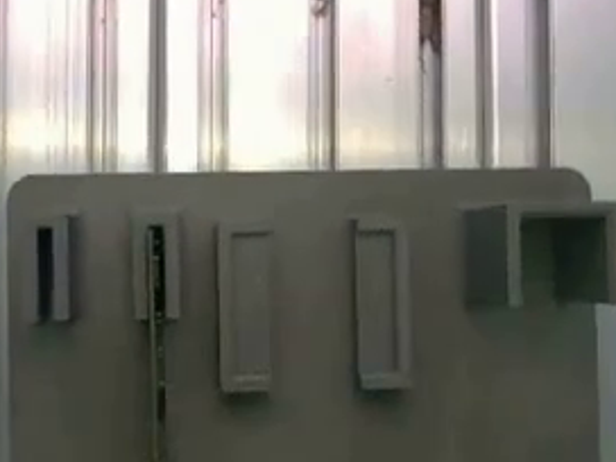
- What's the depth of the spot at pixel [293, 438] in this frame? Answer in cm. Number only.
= 31
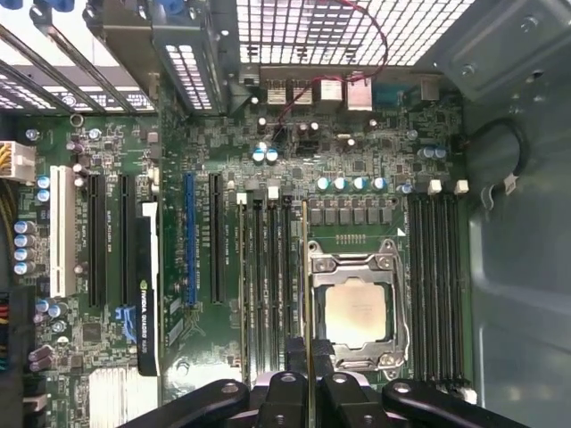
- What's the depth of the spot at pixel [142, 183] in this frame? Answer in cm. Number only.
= 25
